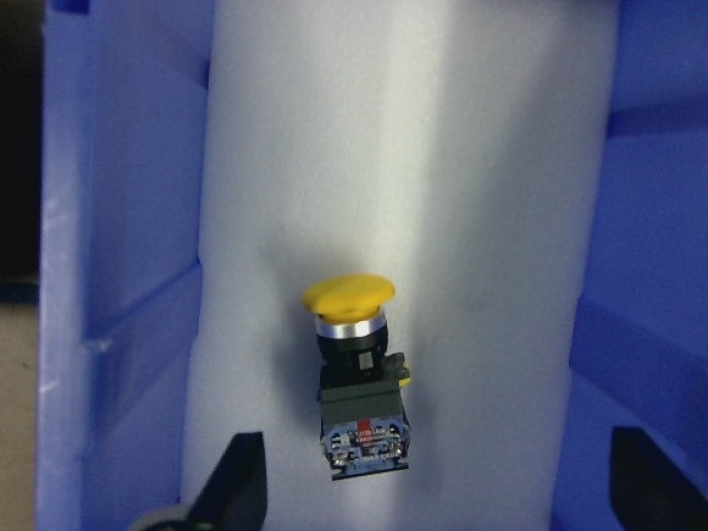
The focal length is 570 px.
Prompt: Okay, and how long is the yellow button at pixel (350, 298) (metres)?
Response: Approx. 0.035 m.

